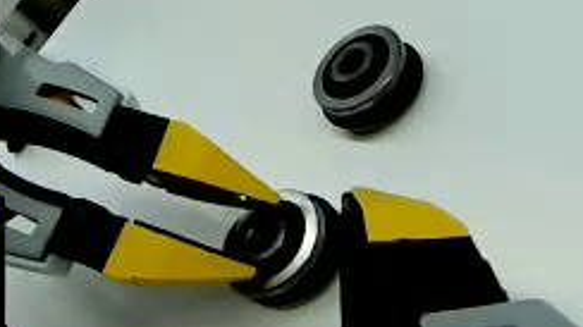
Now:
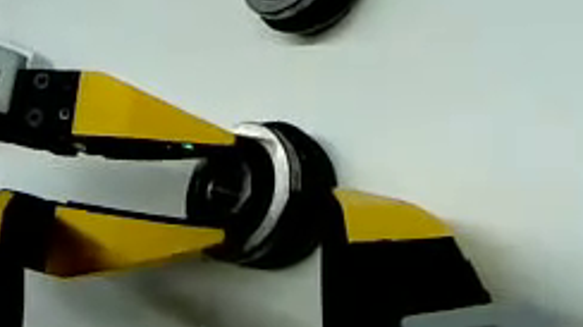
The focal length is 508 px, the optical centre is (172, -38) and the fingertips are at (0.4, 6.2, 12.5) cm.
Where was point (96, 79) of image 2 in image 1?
[181, 129]
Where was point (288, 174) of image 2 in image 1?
[316, 236]
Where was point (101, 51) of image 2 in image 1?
[171, 100]
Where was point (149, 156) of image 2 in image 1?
[205, 198]
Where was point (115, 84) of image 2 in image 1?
[197, 136]
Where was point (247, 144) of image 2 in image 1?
[288, 207]
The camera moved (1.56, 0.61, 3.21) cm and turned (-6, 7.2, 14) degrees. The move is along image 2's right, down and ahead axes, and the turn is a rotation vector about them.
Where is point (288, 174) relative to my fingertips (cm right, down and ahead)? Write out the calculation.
In image 1: (316, 236)
Lens distortion: too large to triangulate
Depth ≈ 12.0 cm
Right of the camera ≈ 3.0 cm
Down from the camera ≈ 5.4 cm
From the fingertips = (right, down, depth) − fingertips = (3.0, 5.4, 12.0) − (0.4, 6.2, 12.5) = (2.6, -0.8, -0.5) cm
Would the fingertips close on that exact spot? maybe
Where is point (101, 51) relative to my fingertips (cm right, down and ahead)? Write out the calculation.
In image 1: (171, 100)
Lens distortion: too large to triangulate
Depth ≈ 29.6 cm
Right of the camera = (x − centre x) × depth / focal length = (101 − 172) × 29.6 / 508 = -4.1 cm
Down from the camera = (y − centre y) × depth / focal length = (51 − (-38)) × 29.6 / 508 = 5.2 cm
From the fingertips = (right, down, depth) − fingertips = (-4.1, 5.2, 29.6) − (0.4, 6.2, 12.5) = (-4.5, -1.0, 17.1) cm
Would the fingertips close on that exact spot? no
